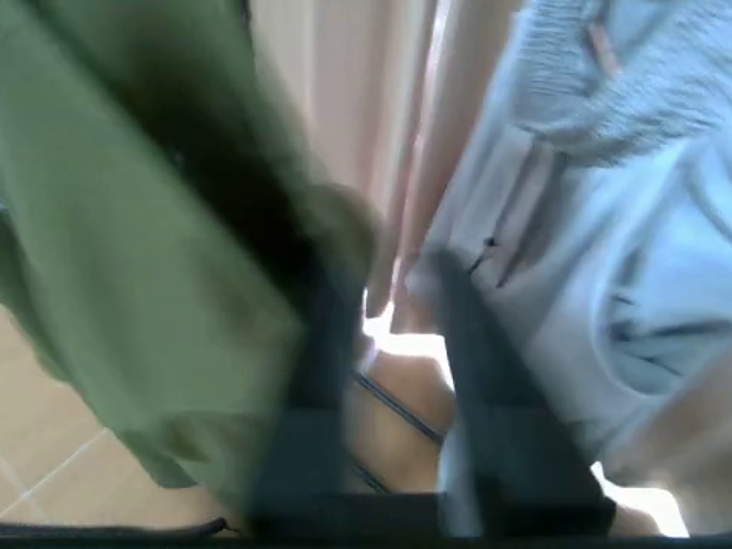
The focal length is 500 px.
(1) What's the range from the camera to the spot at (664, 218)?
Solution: Somewhere near 22.9 centimetres.
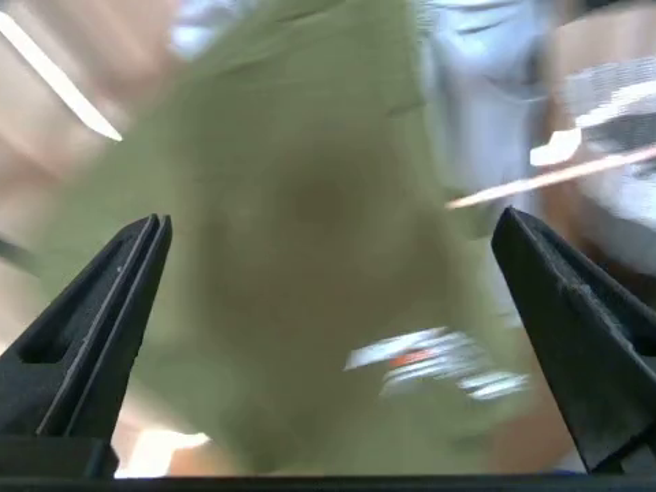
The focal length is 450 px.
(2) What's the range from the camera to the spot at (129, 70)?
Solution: Somewhere near 67.4 centimetres.
